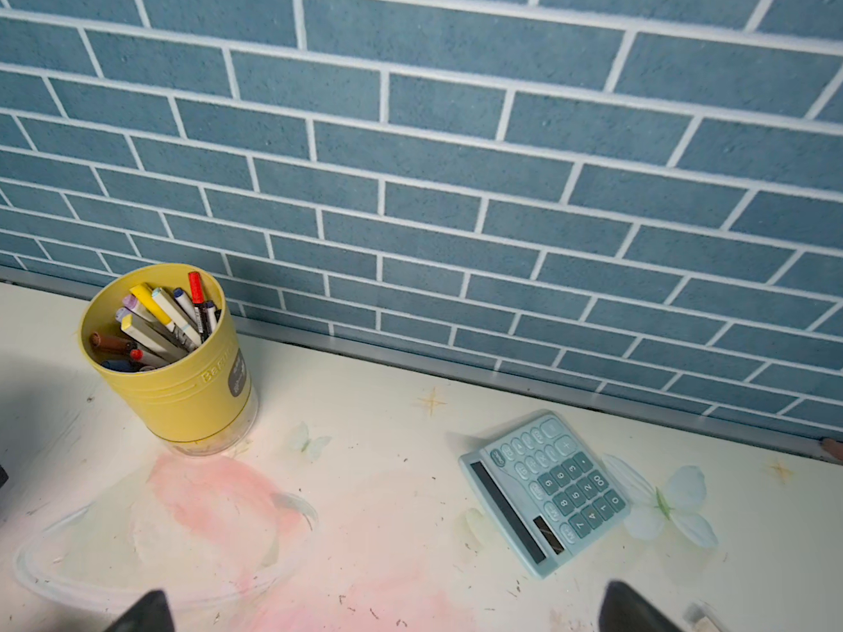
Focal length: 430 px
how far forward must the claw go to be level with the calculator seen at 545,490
Approx. 27.1 centimeters.
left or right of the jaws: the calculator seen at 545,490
Right.
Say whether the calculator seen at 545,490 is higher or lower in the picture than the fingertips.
Higher.
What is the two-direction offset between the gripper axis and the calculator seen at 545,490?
Right 16.9 centimeters and down 21.8 centimeters.
